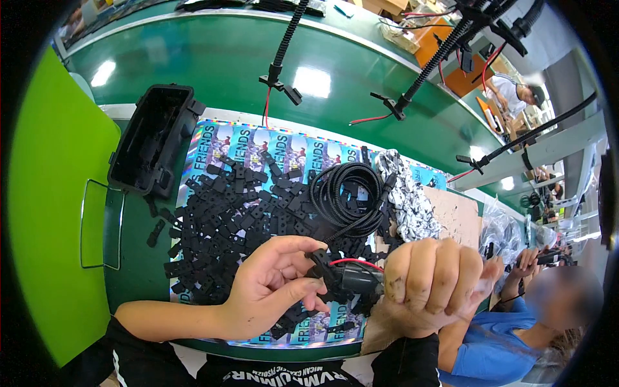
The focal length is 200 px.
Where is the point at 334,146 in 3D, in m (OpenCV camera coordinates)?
(0.043, -0.096, 0.364)

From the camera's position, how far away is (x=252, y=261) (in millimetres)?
162

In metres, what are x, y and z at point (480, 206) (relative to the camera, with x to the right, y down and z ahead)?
(0.539, 0.027, 0.463)

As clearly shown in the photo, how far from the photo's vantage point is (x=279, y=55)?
0.499ft

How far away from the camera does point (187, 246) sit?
259 mm

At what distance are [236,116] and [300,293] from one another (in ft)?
1.034

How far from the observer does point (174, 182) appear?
0.267m

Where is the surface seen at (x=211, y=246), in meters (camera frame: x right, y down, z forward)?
(-0.155, 0.074, 0.271)

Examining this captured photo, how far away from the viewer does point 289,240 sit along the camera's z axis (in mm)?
163

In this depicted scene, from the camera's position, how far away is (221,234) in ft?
0.918

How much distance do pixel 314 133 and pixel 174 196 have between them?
276 mm

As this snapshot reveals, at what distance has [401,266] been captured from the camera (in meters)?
0.123

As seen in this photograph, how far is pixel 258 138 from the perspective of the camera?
329 mm

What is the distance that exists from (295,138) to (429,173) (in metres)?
0.330

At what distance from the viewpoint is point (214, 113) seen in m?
0.311
